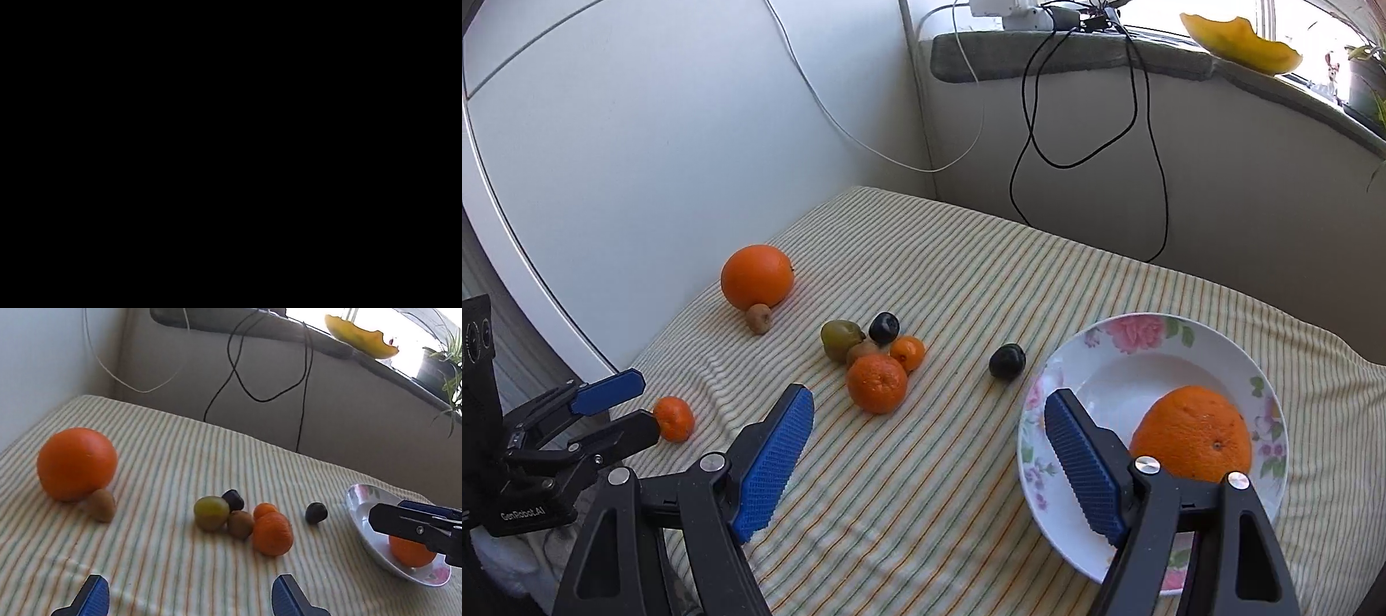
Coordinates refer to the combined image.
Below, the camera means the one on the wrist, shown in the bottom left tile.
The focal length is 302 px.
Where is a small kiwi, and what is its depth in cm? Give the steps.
Location: (102, 505)
Edges: (91, 494), (111, 520)
Size in pixels = sqrt((111 - 91)^2 + (520 - 494)^2) = 33 px
Actual size ≈ 2.8 cm
Distance = focal length * actual size / size in pixels = 302 * 2.8 / 33 = 25.6 cm
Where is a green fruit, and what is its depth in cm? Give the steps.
Location: (210, 513)
Edges: (209, 496), (215, 531)
Size in pixels = sqrt((215 - 209)^2 + (531 - 496)^2) = 36 px
Actual size ≈ 3.2 cm
Distance = focal length * actual size / size in pixels = 302 * 3.2 / 36 = 26.8 cm
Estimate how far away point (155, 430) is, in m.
0.399
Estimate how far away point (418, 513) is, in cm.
16.3
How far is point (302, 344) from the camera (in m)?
0.515
